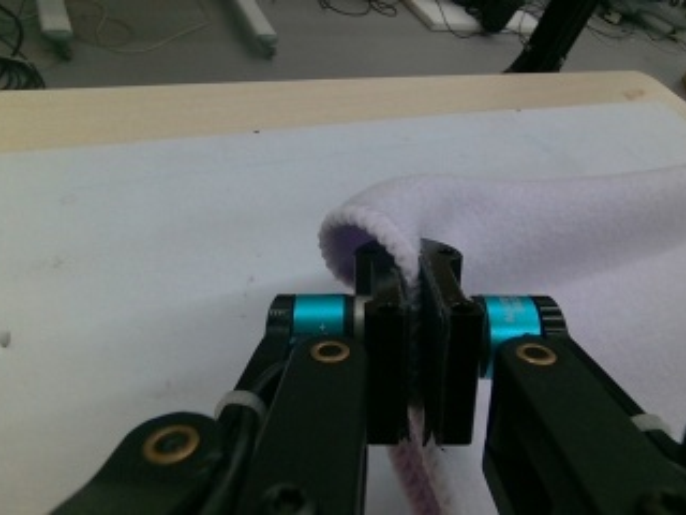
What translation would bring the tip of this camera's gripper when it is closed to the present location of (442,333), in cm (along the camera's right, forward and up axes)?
(0.4, -3.4, -0.6)

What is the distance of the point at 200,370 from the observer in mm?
163

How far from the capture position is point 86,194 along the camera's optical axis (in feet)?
0.654

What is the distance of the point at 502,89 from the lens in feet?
1.258

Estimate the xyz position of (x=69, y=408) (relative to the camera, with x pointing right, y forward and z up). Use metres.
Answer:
(-0.084, 0.146, -0.047)

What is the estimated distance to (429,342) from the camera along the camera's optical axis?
86mm

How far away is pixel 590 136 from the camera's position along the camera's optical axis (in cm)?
34.3

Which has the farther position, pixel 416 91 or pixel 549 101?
pixel 549 101

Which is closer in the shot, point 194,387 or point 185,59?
point 194,387

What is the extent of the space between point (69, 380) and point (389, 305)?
122 millimetres

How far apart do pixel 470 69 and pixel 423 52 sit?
202 mm

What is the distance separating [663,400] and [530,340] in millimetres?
169

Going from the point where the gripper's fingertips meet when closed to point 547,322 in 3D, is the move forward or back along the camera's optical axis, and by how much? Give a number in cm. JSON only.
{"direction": "back", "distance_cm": 3.2}

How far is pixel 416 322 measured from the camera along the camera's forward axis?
9.0 cm

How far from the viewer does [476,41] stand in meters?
2.018

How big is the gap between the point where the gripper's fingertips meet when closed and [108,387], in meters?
0.103

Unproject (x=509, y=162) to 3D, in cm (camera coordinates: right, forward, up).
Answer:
(10.6, 29.3, 6.1)

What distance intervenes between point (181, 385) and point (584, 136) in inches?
12.84

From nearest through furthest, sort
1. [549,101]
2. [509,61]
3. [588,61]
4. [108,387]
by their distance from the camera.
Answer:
1. [108,387]
2. [549,101]
3. [509,61]
4. [588,61]

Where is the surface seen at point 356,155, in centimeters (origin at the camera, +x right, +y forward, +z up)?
(0.8, 26.0, 5.7)

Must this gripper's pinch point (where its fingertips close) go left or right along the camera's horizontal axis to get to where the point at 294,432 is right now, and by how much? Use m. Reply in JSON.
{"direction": "left", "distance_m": 0.019}

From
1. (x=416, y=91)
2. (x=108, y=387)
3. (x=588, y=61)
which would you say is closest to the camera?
(x=108, y=387)

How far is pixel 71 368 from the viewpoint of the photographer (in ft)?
0.503

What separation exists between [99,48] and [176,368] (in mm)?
1475

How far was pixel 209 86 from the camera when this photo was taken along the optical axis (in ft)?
0.958

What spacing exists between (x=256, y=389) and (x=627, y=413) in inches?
2.10

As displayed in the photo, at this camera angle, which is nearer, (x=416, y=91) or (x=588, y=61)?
(x=416, y=91)
